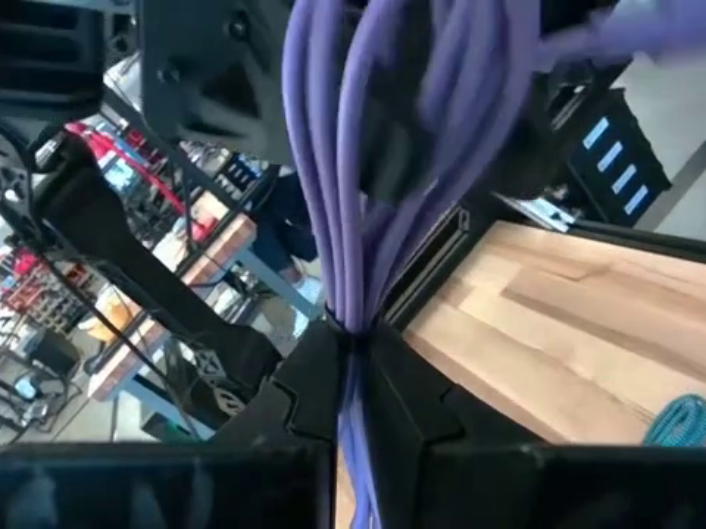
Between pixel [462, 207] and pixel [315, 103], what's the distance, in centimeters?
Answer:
57.7 cm.
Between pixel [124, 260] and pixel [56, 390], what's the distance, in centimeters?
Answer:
532.5 cm.
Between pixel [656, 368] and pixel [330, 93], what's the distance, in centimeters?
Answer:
39.9 cm.
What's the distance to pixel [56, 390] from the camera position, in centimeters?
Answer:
470.5 cm.
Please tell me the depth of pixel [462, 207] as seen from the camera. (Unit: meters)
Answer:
0.637 m.
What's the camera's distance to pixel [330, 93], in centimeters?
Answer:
8.0 cm.
